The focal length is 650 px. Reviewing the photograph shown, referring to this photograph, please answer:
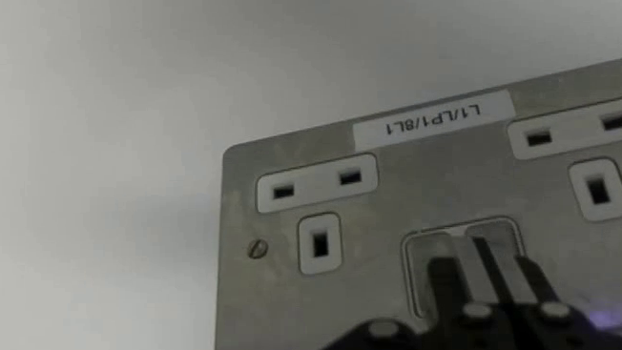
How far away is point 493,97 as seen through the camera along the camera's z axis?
0.206m

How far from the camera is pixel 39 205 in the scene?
239 mm

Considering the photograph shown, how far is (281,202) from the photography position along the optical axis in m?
0.207

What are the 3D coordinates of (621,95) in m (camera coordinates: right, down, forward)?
(0.094, -0.024, 0.192)

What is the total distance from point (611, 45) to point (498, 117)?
4.5 centimetres

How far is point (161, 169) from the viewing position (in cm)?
23.2

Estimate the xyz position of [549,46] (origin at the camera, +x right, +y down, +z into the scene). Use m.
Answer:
(0.079, -0.042, 0.213)

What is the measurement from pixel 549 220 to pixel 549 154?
23mm

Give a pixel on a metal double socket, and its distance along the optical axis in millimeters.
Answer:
[437,190], 192 millimeters

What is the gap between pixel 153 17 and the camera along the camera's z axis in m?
0.284

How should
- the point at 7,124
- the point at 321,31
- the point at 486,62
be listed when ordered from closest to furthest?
the point at 486,62
the point at 321,31
the point at 7,124

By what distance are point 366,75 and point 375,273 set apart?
77 mm

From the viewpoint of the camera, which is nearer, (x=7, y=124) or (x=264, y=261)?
(x=264, y=261)

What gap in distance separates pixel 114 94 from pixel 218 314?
11.3 centimetres

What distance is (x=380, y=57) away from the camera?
0.759 feet

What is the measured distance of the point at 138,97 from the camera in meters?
0.257

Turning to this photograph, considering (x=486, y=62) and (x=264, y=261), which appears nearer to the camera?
(x=264, y=261)

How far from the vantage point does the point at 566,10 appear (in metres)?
0.219
